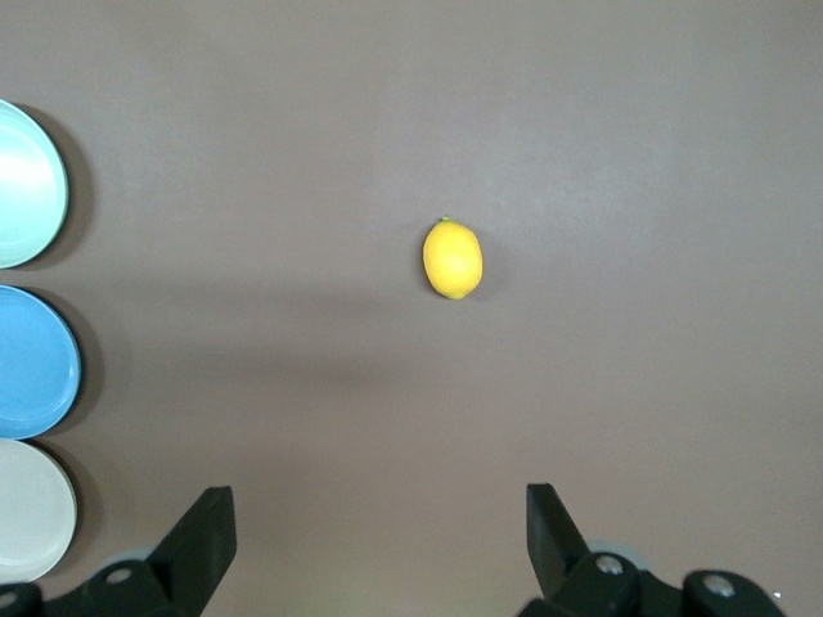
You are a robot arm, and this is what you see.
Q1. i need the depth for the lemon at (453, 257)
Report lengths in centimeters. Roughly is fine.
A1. 52 centimeters.

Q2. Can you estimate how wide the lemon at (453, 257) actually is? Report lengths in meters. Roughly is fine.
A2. 0.06 meters.

